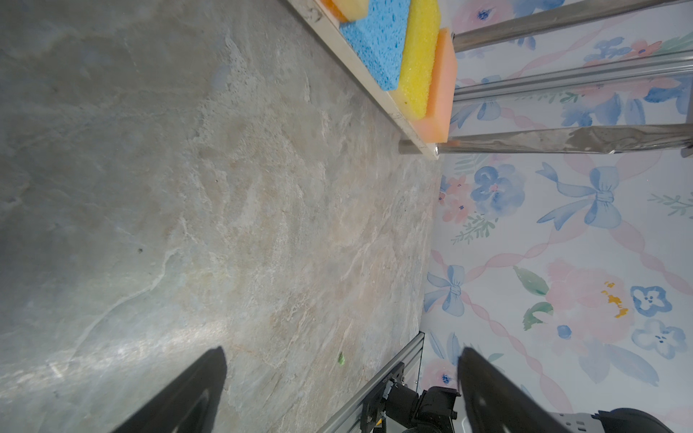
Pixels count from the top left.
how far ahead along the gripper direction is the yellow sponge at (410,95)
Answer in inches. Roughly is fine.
~8 in.
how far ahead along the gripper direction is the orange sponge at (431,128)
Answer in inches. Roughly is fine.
~10 in.
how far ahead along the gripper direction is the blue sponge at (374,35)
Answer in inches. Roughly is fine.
~6 in.
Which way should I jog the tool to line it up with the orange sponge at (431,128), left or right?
Right.
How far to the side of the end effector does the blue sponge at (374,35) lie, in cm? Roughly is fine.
Right 3 cm.
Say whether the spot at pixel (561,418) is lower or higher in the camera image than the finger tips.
Lower.
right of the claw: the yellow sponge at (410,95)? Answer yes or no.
Yes.
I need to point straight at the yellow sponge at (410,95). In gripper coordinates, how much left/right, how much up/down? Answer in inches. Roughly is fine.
Right 3 in, up 3 in.
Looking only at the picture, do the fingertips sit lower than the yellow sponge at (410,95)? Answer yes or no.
Yes.
